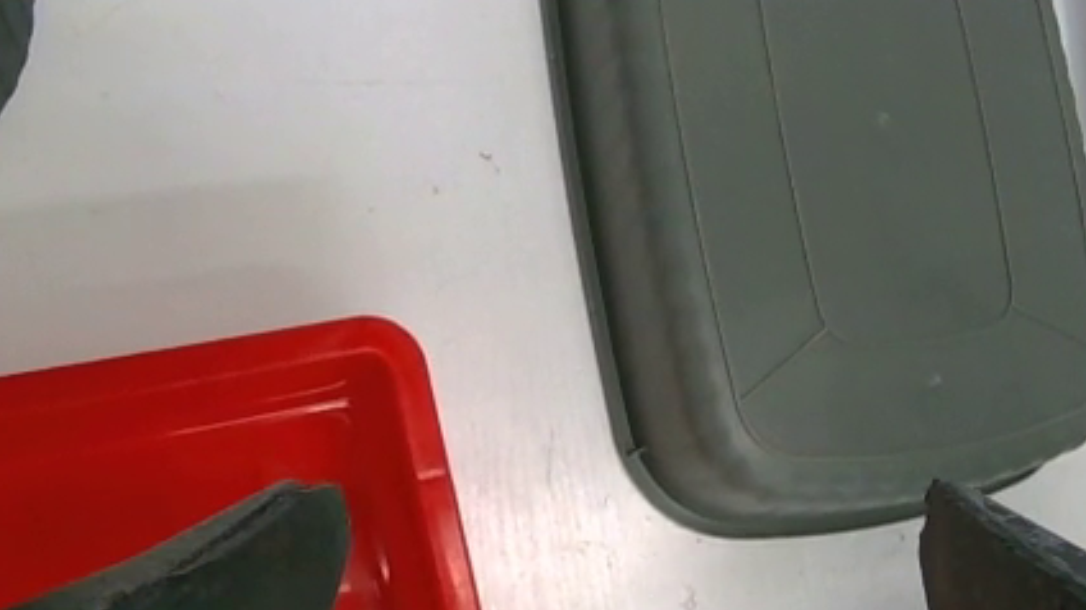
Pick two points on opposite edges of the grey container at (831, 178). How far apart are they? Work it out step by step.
Real size ≈ 24.3 cm
Opposite edges: (571, 193), (1070, 102)
Apparent size = √((1070 - 571)² + (193 - 102)²) = 507 px
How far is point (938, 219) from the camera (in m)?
0.44
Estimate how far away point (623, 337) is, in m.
0.44
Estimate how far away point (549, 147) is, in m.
0.45
